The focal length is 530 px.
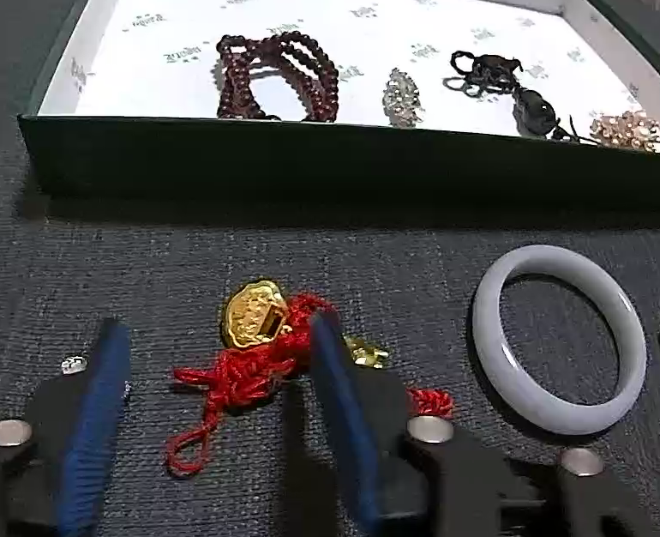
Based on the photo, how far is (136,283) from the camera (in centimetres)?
15.1

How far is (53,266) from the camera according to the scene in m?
0.15

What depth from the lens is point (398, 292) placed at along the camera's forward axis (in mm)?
168

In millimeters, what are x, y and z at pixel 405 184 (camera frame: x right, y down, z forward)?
(26, -28, 178)

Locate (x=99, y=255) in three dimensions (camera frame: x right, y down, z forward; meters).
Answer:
(-0.072, -0.003, 0.154)

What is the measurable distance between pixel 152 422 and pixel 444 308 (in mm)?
95

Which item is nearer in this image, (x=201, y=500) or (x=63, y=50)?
(x=201, y=500)

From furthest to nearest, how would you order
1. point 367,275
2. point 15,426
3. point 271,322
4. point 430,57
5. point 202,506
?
point 430,57 → point 367,275 → point 271,322 → point 202,506 → point 15,426

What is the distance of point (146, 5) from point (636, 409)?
301 mm

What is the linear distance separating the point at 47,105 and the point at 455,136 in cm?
13.9

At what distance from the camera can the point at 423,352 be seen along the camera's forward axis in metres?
0.16

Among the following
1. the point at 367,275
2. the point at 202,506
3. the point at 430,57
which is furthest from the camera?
the point at 430,57

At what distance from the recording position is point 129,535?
108 mm

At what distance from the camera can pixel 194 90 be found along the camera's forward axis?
21.0cm

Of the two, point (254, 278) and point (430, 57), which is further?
point (430, 57)

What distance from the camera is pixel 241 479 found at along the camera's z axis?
0.12m

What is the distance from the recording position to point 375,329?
0.516 feet

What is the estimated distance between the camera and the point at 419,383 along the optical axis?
14.9cm

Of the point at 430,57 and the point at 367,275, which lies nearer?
the point at 367,275

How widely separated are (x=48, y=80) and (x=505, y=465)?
17.9 centimetres

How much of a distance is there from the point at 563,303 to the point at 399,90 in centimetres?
11.7

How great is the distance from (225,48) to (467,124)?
0.375ft

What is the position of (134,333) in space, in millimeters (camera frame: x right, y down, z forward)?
(-54, 19, 140)
